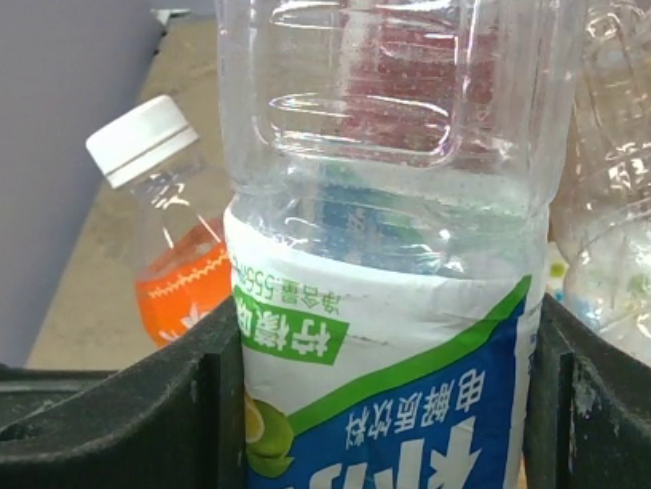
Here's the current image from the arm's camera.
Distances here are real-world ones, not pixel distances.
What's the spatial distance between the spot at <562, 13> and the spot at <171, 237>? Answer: It comes to 5.6 inches.
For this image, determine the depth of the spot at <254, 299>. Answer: The spot at <254, 299> sits about 4.6 inches away.
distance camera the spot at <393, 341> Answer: That's 4.3 inches.
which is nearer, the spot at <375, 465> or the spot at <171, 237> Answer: It's the spot at <375, 465>.
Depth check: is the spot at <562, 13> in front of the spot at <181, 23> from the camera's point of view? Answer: yes
